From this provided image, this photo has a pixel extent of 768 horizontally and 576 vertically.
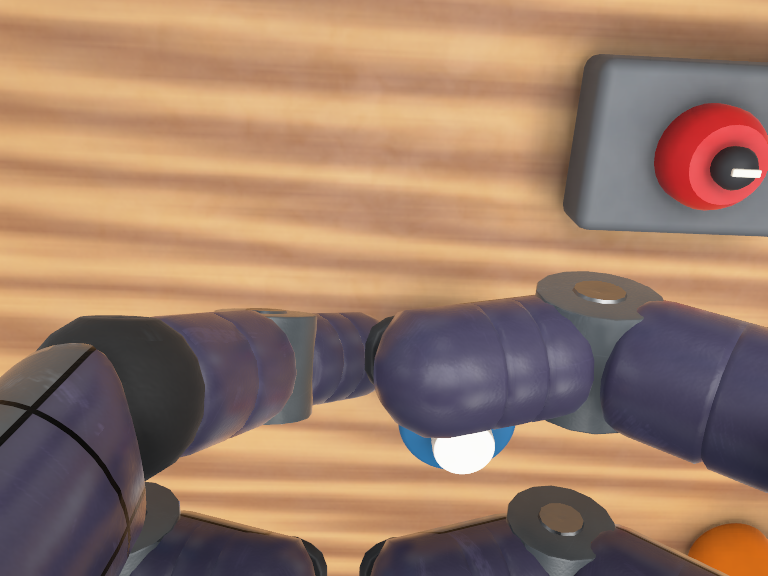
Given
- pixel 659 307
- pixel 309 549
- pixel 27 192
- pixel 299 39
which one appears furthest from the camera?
pixel 27 192

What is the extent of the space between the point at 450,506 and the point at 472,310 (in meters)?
0.584

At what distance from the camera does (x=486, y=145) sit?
51.2 cm

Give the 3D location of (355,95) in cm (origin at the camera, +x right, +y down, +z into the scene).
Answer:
(-2.1, -14.0, 49.5)

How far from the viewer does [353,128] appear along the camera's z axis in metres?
0.504

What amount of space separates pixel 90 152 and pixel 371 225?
0.709ft

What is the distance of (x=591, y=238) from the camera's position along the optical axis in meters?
0.544

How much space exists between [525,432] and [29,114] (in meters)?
0.477

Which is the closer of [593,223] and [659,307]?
[659,307]

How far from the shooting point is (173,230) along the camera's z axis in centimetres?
53.0

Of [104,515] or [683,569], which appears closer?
[104,515]

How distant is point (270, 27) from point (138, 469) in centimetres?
45.4

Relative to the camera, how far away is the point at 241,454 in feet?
2.011

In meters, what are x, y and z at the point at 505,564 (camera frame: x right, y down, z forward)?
(0.020, 0.046, 0.114)

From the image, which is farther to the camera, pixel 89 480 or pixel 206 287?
pixel 206 287

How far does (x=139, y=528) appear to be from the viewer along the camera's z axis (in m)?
0.074

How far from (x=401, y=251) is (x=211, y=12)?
221mm

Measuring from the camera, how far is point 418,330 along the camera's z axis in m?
0.094

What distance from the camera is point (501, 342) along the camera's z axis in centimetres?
9.5

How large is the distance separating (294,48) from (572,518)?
428 mm

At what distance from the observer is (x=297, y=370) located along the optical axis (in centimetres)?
12.3

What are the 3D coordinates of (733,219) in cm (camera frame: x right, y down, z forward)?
(25.1, -4.9, 48.9)

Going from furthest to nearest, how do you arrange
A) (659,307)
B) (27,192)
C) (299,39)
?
(27,192), (299,39), (659,307)
